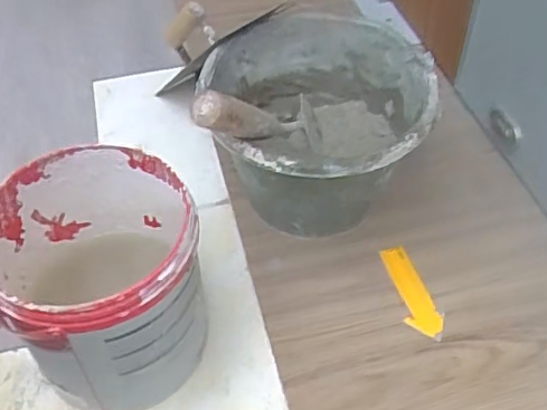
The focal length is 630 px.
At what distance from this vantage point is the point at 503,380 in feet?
1.987

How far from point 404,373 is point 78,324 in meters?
0.319

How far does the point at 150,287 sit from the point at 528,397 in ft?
1.214

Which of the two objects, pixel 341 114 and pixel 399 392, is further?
pixel 341 114

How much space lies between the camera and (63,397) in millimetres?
605

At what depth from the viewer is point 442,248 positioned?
71.8cm

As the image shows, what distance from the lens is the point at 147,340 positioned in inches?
20.47

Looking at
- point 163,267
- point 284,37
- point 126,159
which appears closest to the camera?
point 163,267

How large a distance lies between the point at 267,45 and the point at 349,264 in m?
0.262

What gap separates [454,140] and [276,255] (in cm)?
28.7

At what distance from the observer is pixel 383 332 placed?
0.651 meters

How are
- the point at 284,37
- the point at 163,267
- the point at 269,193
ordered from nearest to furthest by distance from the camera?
1. the point at 163,267
2. the point at 269,193
3. the point at 284,37

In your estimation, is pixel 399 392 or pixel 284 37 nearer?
pixel 399 392

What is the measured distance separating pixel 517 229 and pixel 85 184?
0.478 metres

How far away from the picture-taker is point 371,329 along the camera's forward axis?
654 mm

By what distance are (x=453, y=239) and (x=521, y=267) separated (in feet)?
0.258

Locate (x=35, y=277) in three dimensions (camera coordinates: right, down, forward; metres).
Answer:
(-0.230, 0.070, 0.611)

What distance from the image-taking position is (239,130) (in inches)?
22.66

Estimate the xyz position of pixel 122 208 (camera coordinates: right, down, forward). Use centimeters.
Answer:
(-14.8, 0.3, 62.0)

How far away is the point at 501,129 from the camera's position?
782 mm

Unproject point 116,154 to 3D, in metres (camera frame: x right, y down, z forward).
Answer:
(-0.141, -0.045, 0.570)

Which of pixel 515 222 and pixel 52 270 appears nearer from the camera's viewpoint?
pixel 52 270

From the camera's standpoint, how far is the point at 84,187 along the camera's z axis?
601 millimetres
